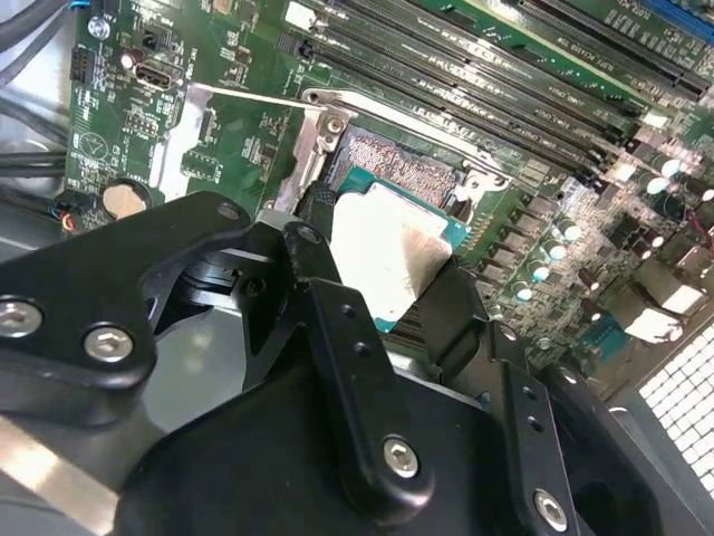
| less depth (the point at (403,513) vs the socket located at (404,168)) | point at (403,513) |
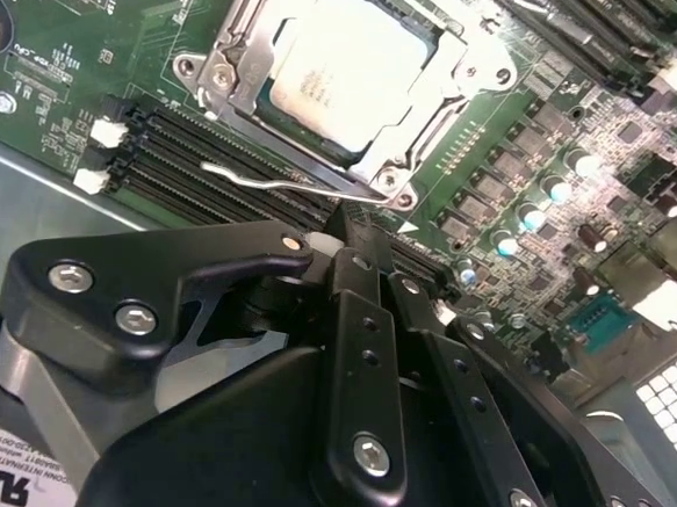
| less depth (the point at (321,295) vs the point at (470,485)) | point at (470,485) |
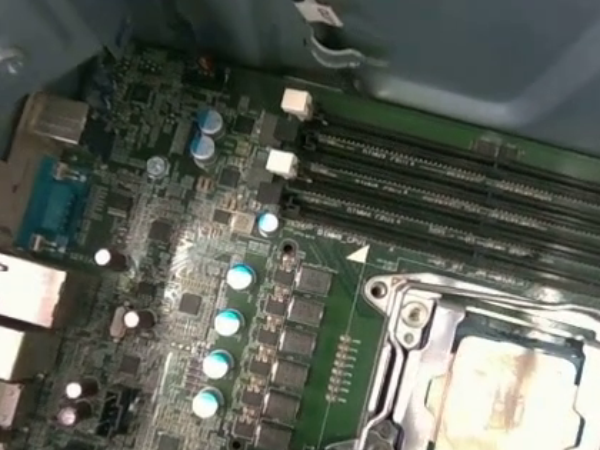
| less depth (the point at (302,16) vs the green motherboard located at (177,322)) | point at (302,16) |
